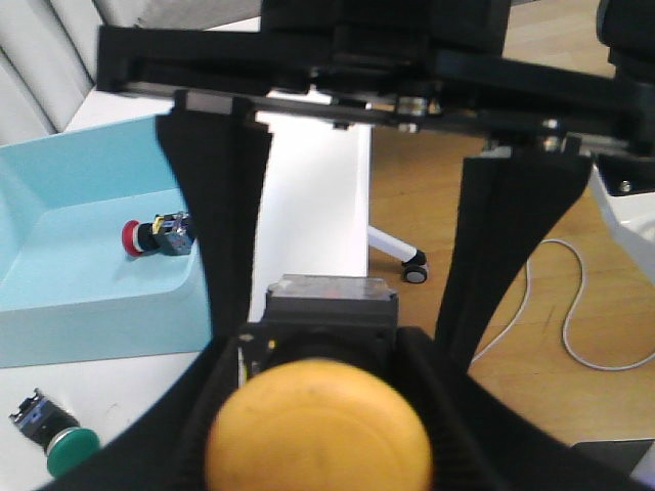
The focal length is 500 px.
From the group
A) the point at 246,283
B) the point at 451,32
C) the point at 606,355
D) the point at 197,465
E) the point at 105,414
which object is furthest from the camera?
the point at 606,355

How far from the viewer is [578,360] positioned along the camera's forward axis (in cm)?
115.1

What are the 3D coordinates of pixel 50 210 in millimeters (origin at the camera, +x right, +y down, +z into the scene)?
(-320, -15, 583)

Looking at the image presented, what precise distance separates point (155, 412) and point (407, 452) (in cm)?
4.0

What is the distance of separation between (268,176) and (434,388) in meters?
0.47

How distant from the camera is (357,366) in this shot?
0.10 metres

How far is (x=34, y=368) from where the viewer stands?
0.46m

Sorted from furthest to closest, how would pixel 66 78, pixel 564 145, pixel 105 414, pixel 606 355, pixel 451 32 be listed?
pixel 606 355 > pixel 66 78 > pixel 105 414 > pixel 564 145 > pixel 451 32

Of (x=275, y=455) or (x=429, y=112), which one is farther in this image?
(x=429, y=112)

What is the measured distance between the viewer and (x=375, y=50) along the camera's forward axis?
0.12 meters

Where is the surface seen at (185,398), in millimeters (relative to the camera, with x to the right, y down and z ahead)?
(-24, 30, 86)

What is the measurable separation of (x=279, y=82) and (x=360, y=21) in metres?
0.03

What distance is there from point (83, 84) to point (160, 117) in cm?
70.3

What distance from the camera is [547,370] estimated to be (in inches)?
45.51

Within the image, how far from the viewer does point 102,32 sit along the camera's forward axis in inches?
4.86

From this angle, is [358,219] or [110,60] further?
[358,219]

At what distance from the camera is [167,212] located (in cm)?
53.5

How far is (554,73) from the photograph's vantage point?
0.401 feet

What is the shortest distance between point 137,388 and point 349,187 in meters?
0.26

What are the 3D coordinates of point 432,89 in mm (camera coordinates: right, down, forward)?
(26, -34, 127)

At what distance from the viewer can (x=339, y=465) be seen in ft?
0.25

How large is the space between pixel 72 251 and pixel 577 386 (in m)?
1.06

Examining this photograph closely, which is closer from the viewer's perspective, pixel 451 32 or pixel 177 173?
pixel 451 32
